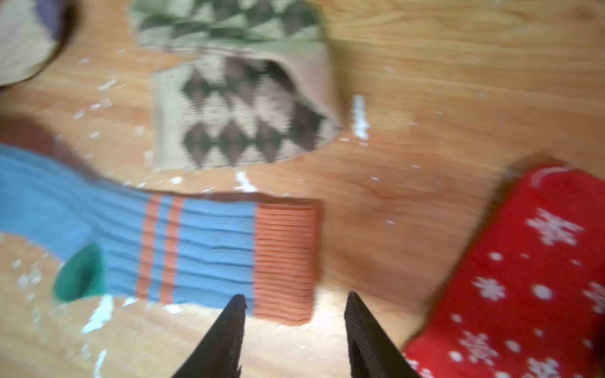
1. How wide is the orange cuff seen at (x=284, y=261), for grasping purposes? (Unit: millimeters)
I'd estimate 45 millimeters.
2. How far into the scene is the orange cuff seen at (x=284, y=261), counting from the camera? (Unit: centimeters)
I'd say 14.4 centimeters.
